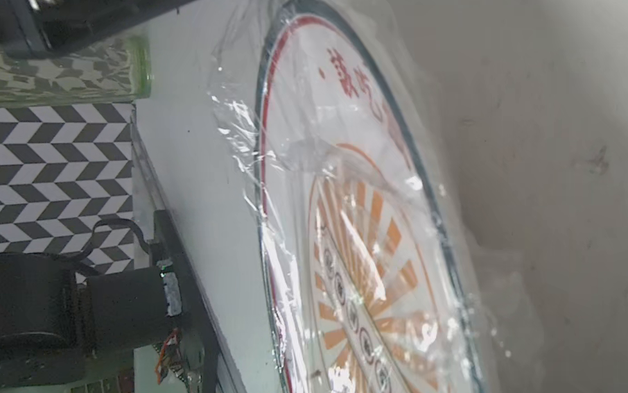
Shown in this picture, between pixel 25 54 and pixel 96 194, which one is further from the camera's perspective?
pixel 96 194

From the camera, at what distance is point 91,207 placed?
773 millimetres

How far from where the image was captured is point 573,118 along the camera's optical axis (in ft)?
0.261

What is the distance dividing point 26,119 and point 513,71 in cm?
69.9

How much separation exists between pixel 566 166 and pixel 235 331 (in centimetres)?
29.2

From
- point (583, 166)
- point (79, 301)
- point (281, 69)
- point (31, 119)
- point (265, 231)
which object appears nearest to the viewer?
point (583, 166)

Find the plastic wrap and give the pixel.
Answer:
[243, 116]

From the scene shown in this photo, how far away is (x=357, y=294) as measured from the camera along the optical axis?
0.531 feet

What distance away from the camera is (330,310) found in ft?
0.590

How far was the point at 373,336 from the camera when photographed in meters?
0.156

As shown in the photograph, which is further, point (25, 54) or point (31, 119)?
point (31, 119)

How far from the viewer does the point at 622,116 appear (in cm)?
7.0

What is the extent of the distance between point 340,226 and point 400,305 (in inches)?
1.41

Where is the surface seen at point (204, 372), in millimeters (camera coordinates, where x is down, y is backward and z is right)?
(125, -408, -76)

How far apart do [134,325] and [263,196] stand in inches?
11.22

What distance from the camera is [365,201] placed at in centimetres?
14.5

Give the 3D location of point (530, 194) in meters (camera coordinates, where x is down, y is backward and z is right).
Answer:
(0.000, -0.092, 0.047)

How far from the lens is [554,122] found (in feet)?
0.275
